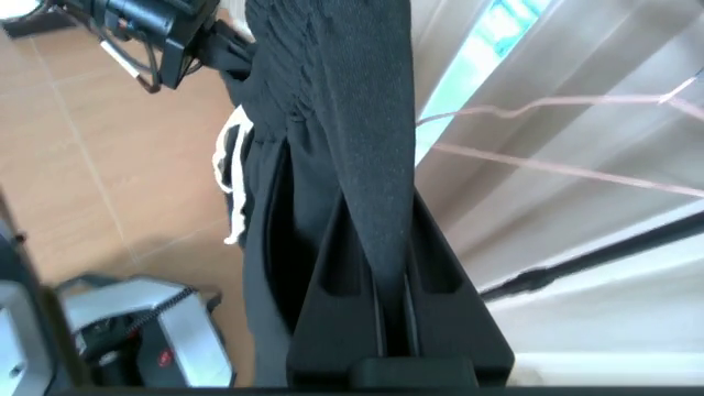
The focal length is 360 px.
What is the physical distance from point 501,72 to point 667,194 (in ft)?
1.10

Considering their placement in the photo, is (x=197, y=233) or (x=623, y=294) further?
(x=197, y=233)

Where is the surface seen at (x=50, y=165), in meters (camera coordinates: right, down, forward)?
(-1.088, -0.130, 1.256)

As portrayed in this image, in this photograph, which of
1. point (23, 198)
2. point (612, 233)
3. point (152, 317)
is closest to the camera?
point (612, 233)

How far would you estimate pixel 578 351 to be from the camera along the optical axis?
79.6 centimetres

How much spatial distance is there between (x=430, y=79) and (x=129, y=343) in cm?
101.3

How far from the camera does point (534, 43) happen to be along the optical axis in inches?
23.31

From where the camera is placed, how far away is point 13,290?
346 mm

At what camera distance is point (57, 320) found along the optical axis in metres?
0.37

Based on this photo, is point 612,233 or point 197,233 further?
point 197,233

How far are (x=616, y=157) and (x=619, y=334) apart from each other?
1.251 feet

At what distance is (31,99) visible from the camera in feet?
4.39

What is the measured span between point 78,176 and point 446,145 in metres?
1.29

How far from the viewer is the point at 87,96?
1.40m

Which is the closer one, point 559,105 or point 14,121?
point 559,105

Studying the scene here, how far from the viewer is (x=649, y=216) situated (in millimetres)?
527

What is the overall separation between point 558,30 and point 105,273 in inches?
54.94

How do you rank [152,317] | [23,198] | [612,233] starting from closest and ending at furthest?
1. [612,233]
2. [152,317]
3. [23,198]

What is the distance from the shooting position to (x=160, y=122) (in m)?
1.43

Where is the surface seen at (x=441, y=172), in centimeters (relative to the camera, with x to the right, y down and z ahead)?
(24.9, -7.8, 95.0)

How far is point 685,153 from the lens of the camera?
1.530 feet

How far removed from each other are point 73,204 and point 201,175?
43.8 centimetres

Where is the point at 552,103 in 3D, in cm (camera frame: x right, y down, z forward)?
(36.4, -17.4, 62.1)
